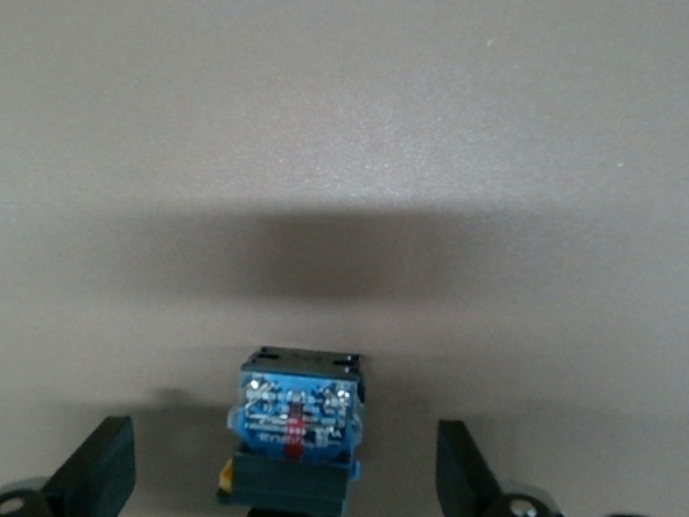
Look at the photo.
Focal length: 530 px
**Question:** How far does the camera sit from the button located at <294, 426>? I need it in inches. Digits only.
**Answer:** 5.7

**Question:** How far does the camera sit from pixel <557, 330>? I need it in inches. Digits only.
**Answer:** 6.6

**Question:** How far does the camera sit from pixel <128, 220>? I need it in inches. Digits only.
**Answer:** 6.7

**Question:** How far does the camera sit from pixel <250, 456>? I need it in inches. Digits only.
**Answer:** 5.7

**Question:** How far does the camera sit from pixel <494, 87>? I need it in inches. Digits only.
**Answer:** 6.4

**Question:** How far does the camera sit from pixel <661, 18>? I need it in inches. Digits only.
**Answer:** 6.3

**Question:** Need depth of pixel <377, 464> from the camera. I need it in inches. Digits only.
**Answer:** 6.9

**Question:** How far away does pixel <257, 23> sit from the point where this was shot? I need it in inches. Digits only.
**Answer:** 6.4

